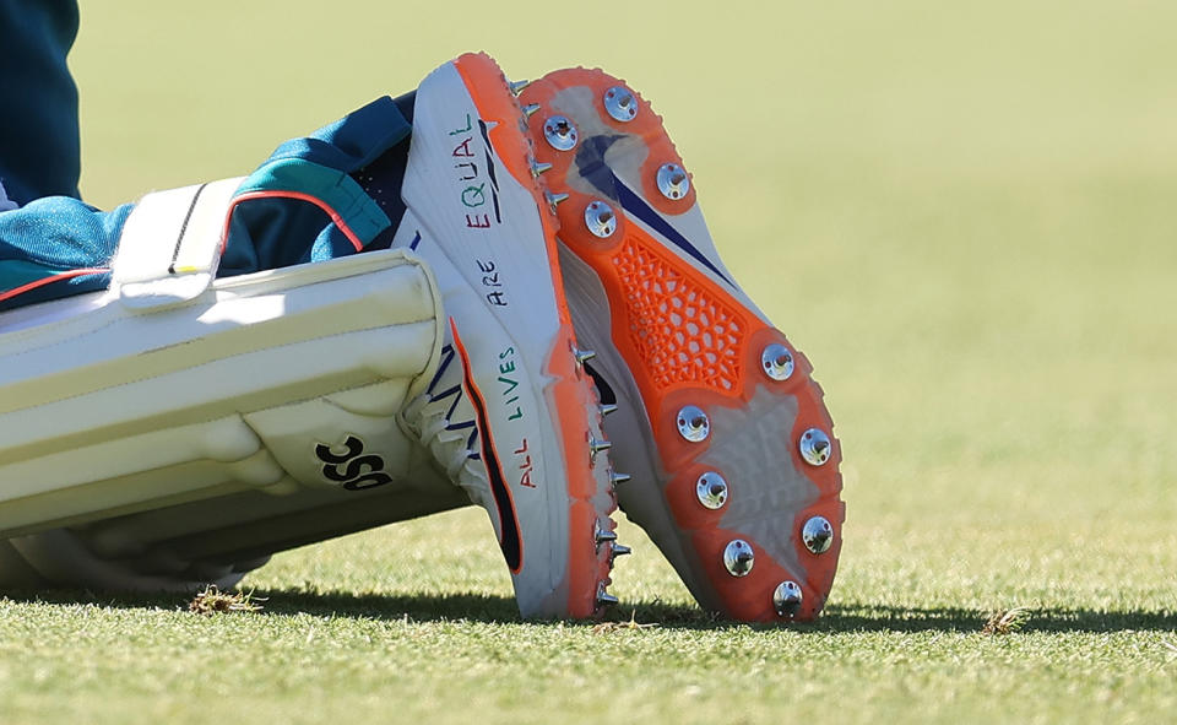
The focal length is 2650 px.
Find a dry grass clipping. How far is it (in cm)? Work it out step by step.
Position in the image: (223, 601)
Endpoints: (189, 602), (265, 600)
Size in the image = sqrt((265 - 189)^2 + (602 - 600)^2) = 76 px
Actual size: about 3.9 cm
Distance from the camera = focal length * actual size / size in the image = 2650 * 3.9 / 76 = 136.0 cm
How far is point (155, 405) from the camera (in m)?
1.358
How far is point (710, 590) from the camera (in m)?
1.455
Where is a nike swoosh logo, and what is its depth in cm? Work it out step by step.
Position in the image: (492, 465)
Endpoints: (453, 318), (519, 571)
Size in the image = sqrt((519 - 453)^2 + (571 - 318)^2) = 261 px
Actual size: about 13.6 cm
Distance from the camera = focal length * actual size / size in the image = 2650 * 13.6 / 261 = 138.1 cm
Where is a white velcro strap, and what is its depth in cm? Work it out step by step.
Position in the image: (172, 244)
Endpoints: (126, 304), (238, 177)
Size in the image = sqrt((238 - 126)^2 + (304 - 177)^2) = 169 px
Actual size: about 8.8 cm
Distance from the camera = focal length * actual size / size in the image = 2650 * 8.8 / 169 = 138.0 cm
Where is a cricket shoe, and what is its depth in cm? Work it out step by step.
Position in the image: (504, 344)
Endpoints: (445, 64), (568, 613)
Size in the image = sqrt((568 - 445)^2 + (613 - 64)^2) = 563 px
Actual size: about 29.3 cm
Distance from the camera = focal length * actual size / size in the image = 2650 * 29.3 / 563 = 137.9 cm
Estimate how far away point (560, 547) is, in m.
1.370
